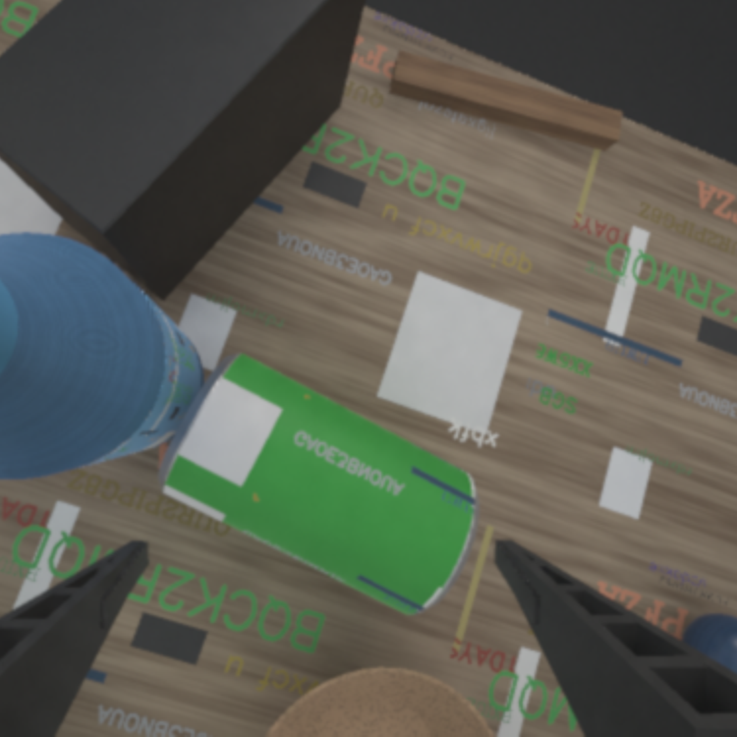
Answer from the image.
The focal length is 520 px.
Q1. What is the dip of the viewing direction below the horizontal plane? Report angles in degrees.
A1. 78

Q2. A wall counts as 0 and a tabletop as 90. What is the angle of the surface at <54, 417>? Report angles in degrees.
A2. 31

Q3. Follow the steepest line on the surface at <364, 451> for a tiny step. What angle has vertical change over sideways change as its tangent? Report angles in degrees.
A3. 37

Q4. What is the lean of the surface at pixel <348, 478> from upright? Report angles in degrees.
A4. 77

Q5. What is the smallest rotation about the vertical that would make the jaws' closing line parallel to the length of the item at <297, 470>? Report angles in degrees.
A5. 27

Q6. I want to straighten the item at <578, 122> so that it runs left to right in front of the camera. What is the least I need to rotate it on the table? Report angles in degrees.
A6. 10

